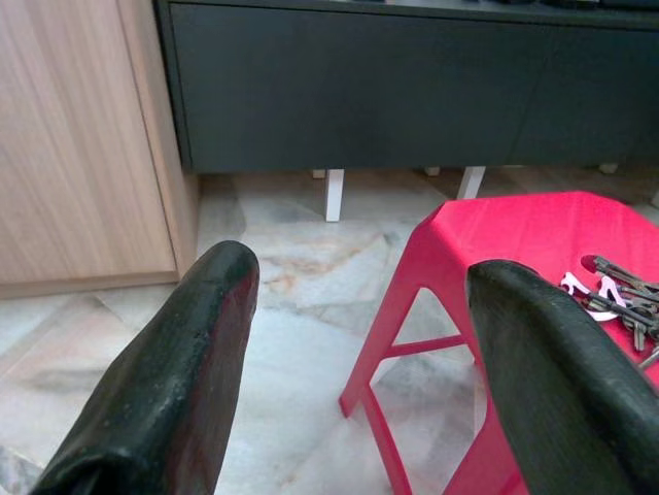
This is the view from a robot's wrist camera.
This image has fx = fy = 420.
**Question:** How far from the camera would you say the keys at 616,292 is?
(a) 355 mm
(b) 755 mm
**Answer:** a

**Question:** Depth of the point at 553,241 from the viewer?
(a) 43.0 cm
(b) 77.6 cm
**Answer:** a

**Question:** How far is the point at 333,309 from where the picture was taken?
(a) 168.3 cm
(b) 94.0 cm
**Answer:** b

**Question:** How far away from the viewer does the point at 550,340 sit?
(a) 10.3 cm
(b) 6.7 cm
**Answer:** b

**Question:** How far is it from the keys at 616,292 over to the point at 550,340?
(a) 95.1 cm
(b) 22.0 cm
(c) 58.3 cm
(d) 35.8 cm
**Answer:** d

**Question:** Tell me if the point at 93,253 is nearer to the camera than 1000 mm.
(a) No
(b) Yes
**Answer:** b

